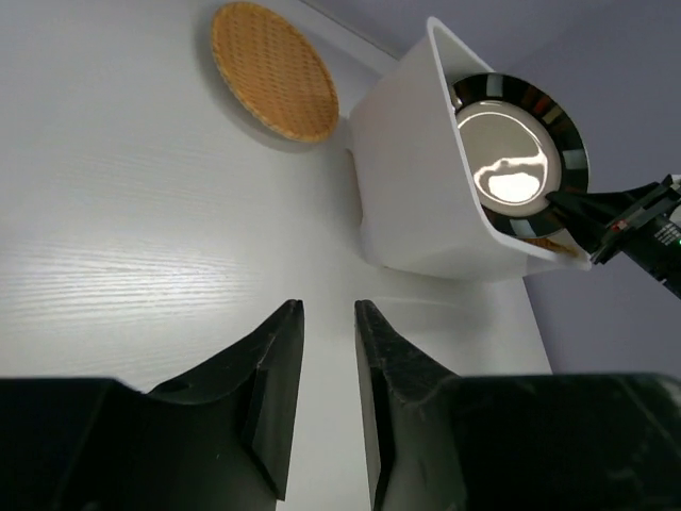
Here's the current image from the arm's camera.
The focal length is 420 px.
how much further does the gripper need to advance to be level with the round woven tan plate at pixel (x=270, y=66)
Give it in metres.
Approximately 0.403 m.
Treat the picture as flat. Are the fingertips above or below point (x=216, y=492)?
The fingertips appear above point (x=216, y=492) in the picture.
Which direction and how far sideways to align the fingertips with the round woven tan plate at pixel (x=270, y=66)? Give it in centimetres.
Probably 7.8 cm left.
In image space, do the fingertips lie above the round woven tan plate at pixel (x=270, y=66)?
No.
